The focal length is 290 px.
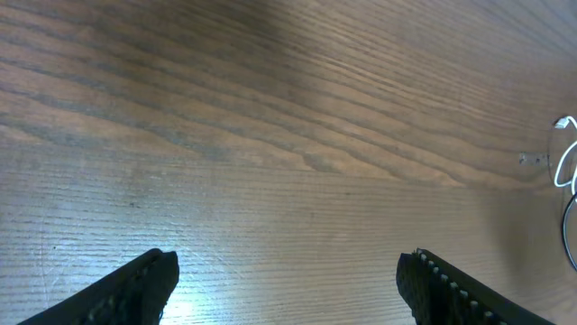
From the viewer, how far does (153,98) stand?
186 millimetres

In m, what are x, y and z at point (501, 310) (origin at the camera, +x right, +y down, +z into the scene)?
(0.044, 0.031, 0.060)

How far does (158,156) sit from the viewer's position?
0.620 feet

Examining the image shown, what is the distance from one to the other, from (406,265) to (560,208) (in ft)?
1.57

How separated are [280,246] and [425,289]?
154mm

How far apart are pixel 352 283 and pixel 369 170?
0.10 metres

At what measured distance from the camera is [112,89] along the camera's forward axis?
0.575ft

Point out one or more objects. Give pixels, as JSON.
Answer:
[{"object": "white cable", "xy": [563, 153]}]

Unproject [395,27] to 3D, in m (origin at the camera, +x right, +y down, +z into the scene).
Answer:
(0.096, -0.124, 0.267)

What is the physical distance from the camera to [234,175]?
0.21 m

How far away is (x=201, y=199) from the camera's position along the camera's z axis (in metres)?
0.20

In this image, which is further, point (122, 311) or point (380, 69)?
point (380, 69)

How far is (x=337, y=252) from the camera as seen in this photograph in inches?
10.06

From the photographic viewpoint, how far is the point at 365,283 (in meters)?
0.27

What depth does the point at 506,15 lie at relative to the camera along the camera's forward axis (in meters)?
0.34

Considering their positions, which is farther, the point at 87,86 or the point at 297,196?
the point at 297,196

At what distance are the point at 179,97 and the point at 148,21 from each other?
50mm

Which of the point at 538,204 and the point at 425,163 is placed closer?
the point at 425,163
